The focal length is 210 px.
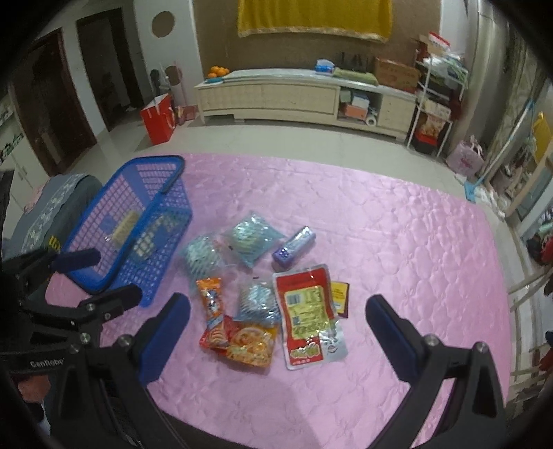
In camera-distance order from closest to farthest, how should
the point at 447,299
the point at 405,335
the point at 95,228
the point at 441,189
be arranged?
the point at 405,335, the point at 447,299, the point at 95,228, the point at 441,189

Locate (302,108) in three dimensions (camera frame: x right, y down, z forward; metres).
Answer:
(0.182, -0.913, 1.344)

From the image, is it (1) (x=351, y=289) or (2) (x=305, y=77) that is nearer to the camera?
(1) (x=351, y=289)

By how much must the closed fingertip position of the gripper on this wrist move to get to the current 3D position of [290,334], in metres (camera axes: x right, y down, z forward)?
(0.017, 0.098, 0.132)

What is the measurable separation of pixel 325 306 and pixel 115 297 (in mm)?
248

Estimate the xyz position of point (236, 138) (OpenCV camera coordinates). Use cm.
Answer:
(-29.2, -67.8, 137.8)

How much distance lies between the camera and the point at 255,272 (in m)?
0.32

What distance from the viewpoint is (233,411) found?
19.9cm

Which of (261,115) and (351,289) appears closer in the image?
(351,289)

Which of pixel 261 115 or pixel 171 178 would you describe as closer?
pixel 171 178

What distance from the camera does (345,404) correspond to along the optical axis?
7.77 inches

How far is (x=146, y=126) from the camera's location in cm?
129.1

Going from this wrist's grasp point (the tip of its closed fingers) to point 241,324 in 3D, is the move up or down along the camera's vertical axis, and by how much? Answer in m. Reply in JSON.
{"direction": "down", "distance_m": 0.085}

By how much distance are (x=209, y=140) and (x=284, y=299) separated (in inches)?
57.17

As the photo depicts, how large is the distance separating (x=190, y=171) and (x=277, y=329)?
419 mm

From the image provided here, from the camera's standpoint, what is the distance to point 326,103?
1263 millimetres

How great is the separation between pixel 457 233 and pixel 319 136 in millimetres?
1221

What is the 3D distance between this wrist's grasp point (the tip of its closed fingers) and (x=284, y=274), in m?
0.16

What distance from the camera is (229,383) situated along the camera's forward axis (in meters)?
0.22

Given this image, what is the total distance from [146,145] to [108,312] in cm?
194.8

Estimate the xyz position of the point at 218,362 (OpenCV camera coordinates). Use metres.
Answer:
(-0.079, 0.174, 0.241)

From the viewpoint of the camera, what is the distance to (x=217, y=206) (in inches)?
16.00

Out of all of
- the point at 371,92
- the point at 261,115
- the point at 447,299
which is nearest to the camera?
the point at 447,299

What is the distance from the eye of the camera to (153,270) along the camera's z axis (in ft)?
0.98

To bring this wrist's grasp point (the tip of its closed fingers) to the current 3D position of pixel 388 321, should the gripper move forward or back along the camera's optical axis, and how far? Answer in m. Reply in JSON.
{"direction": "back", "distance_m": 0.051}

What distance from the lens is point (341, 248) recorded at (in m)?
0.34

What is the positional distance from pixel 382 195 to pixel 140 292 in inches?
17.65
